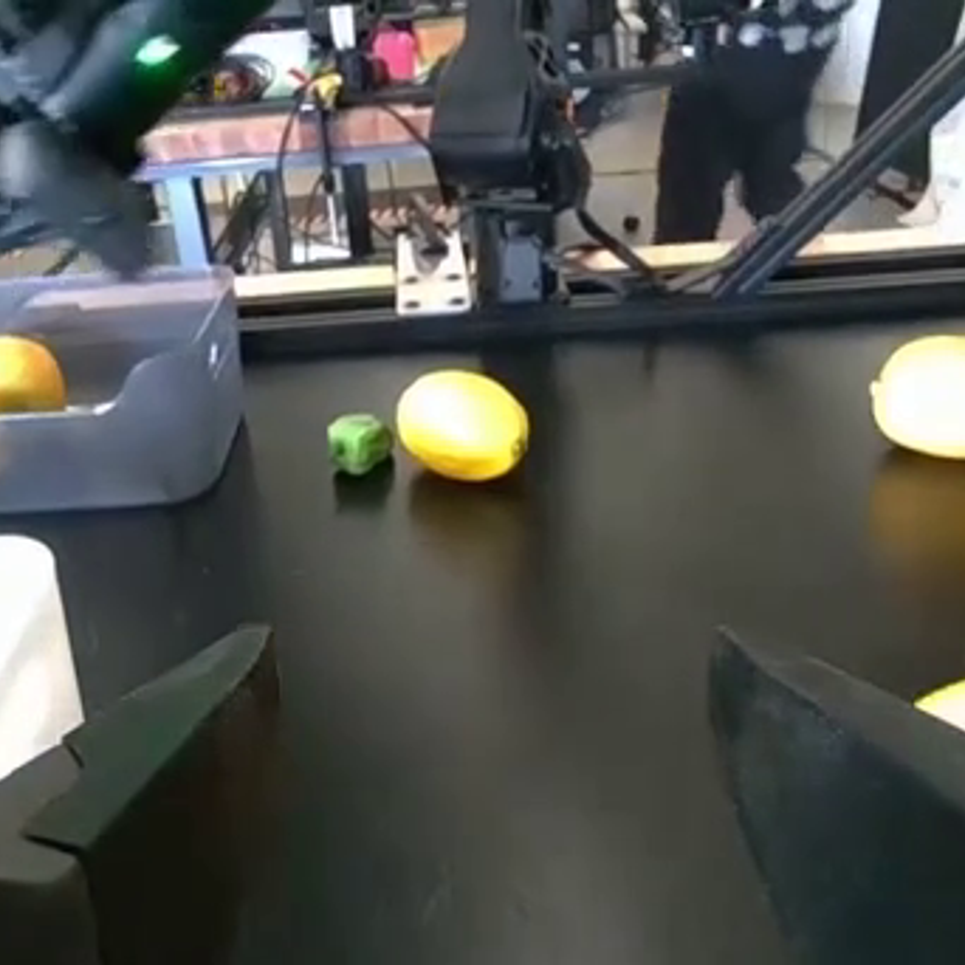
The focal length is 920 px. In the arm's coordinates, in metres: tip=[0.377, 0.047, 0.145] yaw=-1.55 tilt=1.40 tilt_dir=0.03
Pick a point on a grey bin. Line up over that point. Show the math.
Grey bin: pixel (150, 424)
Where the gripper would land: below the image
Offset right in the image ~ -0.143 m
Offset up in the image ~ 0.295 m
Image right, in the arm's axes = (cos(yaw), sin(yaw)) = (cos(-1.55), sin(-1.55)) = (0.021, -1.000)
Image up, in the arm's axes = (-sin(yaw), cos(yaw)) = (1.000, 0.021)
Move = offset right * image right + offset up * image up = -0.143 * (0.021, -1.000) + 0.295 * (1.000, 0.021) = (0.292, 0.149) m
New position = tip + move = (0.377, 0.047) + (0.292, 0.149) = (0.669, 0.196) m
Length of the move = sqrt(0.292**2 + 0.149**2) = 0.328 m
Lined up to begin with (within 0.02 m)? 0.328 >= 0.02, so no
